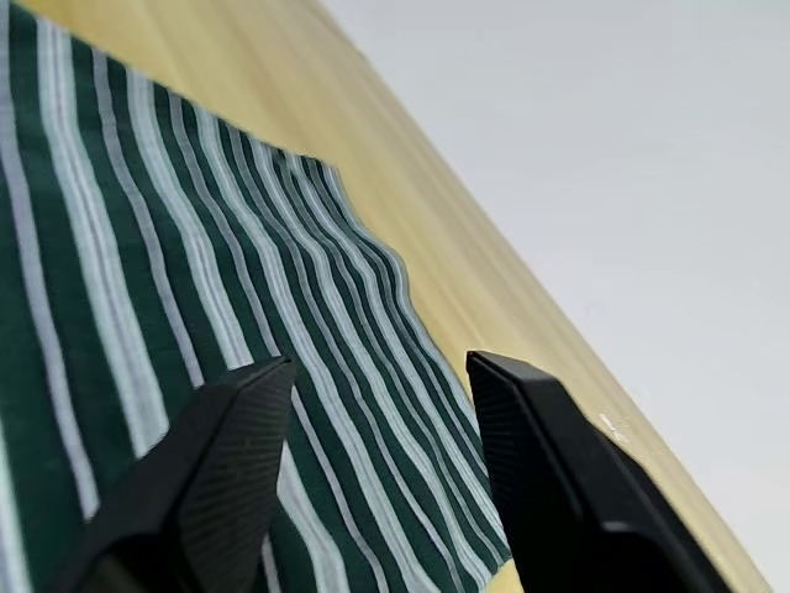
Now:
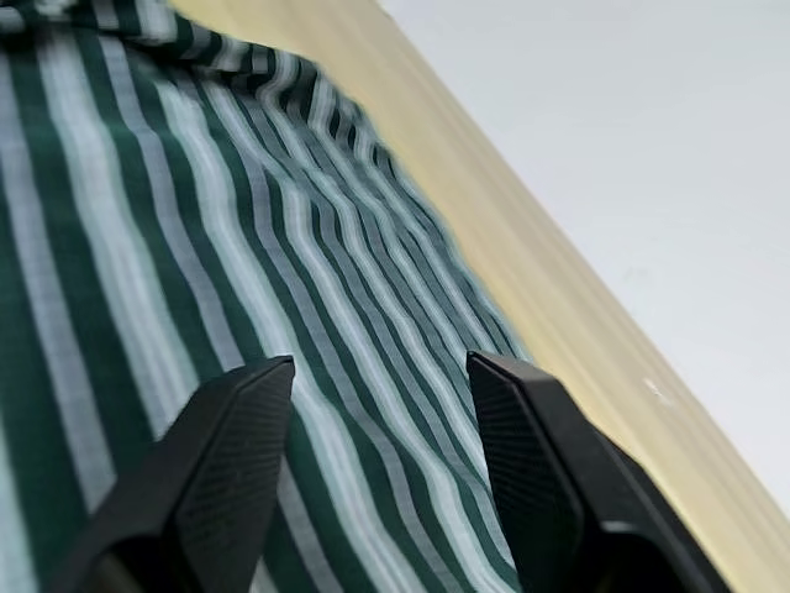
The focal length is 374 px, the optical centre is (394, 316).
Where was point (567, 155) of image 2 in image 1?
[518, 196]
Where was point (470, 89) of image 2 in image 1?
[429, 129]
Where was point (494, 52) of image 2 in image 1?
[451, 96]
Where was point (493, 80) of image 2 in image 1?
[450, 123]
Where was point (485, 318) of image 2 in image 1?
[416, 360]
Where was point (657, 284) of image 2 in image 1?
[604, 324]
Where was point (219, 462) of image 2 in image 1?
on the gripper
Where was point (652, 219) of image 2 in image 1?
[597, 260]
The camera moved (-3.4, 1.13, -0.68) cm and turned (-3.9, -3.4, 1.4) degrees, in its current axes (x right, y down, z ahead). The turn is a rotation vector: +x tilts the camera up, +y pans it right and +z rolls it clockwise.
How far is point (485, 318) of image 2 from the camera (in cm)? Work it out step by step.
Same point in image 1: (416, 360)
Lens distortion: small
With the camera's turn undone = (416, 360) rotated by (3.9, 3.4, -1.4) degrees = (439, 334)
Shift in x = 439 - 485 = -46 px
Pixels from centre = 439 - 394 = 45 px
Depth = (focal length · move right - pixels from centre · move ahead) / shift = (374 · (-3.4) - 45 · (-0.68)) / (-46) = (-1271.6 - (-30.6)) / (-46) = -1241 / (-46) = 27.0 cm
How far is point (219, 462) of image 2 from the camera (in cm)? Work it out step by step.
Same point in image 1: it moves with the camera, so can't triangulate
Depth ≈ 6.0 cm
